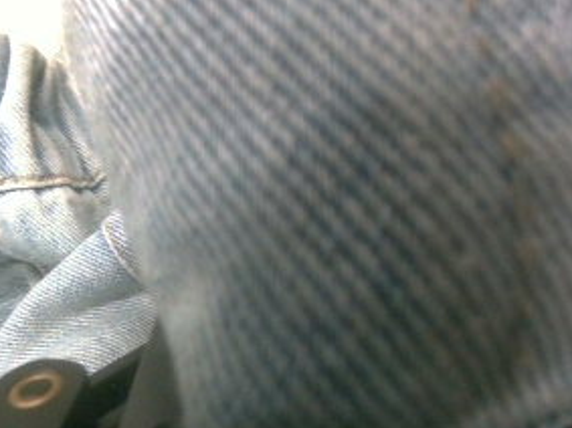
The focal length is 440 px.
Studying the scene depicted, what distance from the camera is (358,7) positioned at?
0.172ft

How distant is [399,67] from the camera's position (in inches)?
2.05

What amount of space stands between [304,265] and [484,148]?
26 mm

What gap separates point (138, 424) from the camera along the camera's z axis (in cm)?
6.0

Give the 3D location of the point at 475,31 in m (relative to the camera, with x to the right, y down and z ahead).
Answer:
(0.023, -0.022, 0.054)

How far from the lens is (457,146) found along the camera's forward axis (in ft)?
0.174

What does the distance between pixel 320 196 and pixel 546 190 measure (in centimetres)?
2.9

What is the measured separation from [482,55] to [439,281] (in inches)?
1.09

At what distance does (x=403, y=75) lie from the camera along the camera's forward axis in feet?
0.171

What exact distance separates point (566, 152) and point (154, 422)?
65 millimetres

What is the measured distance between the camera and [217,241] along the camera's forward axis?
57 millimetres

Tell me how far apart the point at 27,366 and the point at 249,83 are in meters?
0.060

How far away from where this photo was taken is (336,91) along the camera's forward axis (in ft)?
0.170

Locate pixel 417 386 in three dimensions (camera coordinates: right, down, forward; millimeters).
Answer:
(16, 22, 56)

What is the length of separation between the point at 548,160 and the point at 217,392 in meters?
0.053

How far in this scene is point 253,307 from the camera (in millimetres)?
57

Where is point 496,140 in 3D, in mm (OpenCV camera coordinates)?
(25, -9, 54)

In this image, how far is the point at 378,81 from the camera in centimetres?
5.2
